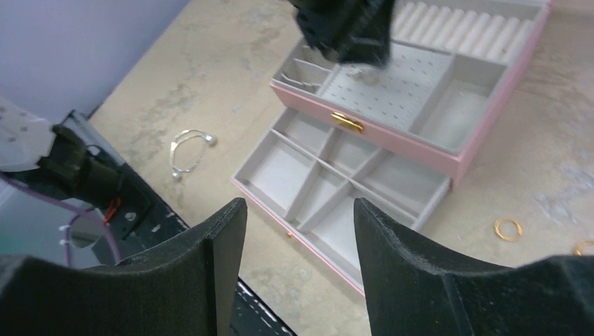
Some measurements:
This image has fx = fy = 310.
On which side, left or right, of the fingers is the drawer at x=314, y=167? Right
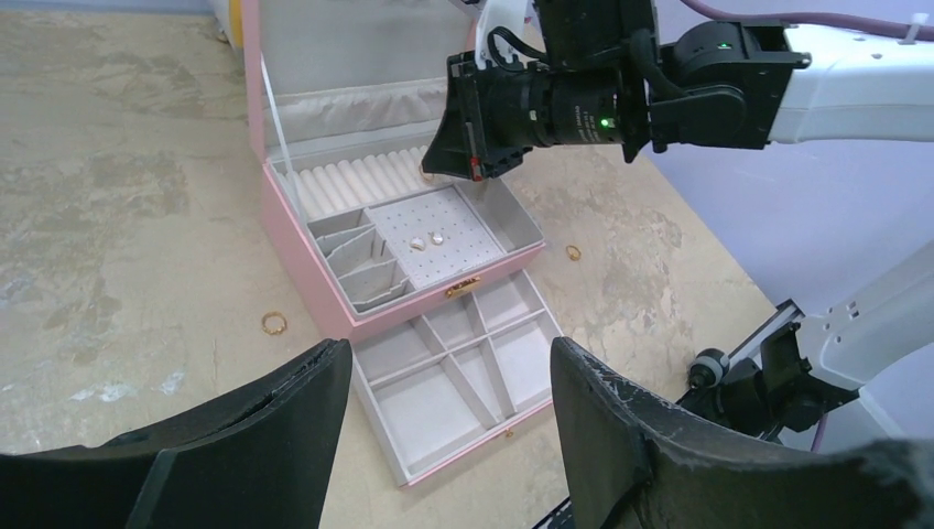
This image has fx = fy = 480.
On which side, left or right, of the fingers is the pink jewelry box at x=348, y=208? Left
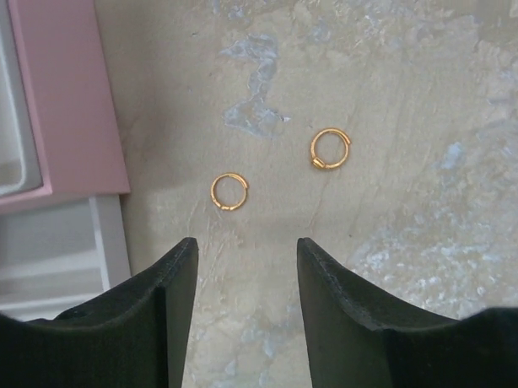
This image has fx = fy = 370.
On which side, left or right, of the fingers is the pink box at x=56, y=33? Left
